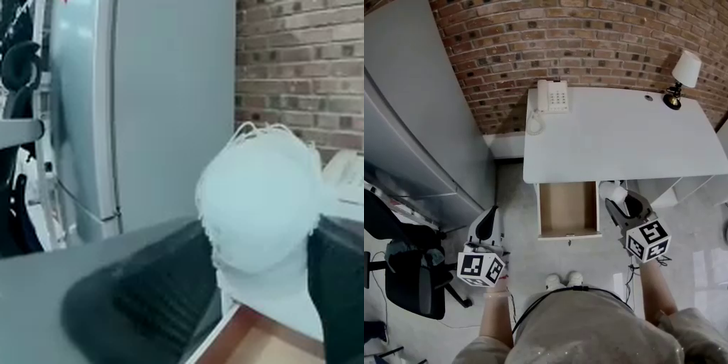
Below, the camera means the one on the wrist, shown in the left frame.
the depth at the point at (81, 79), in inches? Round it. Answer in a sentence.
I'd estimate 27 inches.
Can you estimate how far the point at (25, 178) is from the point at (299, 334), in inches? Round it. Tell me briefly.
Estimated: 38 inches.
From the point at (32, 120), how far is the point at (249, 71), in inches? Round it. Answer in a sentence.
It's about 34 inches.
What depth does the camera see the point at (249, 71) at, in inches? Round it. Tell me briefly.
Roughly 37 inches from the viewpoint.
Looking at this photo, would you say the point at (25, 178) is nearer to the camera than the point at (32, 120)? (Y/N)
N
Along the viewing direction, how far away is the point at (299, 334), in inches? Round it. Answer in a sentence.
I'd estimate 16 inches.
Which would the camera see as farther away: the point at (122, 29) or the point at (226, 92)? Tell me briefly.
Farther: the point at (226, 92)
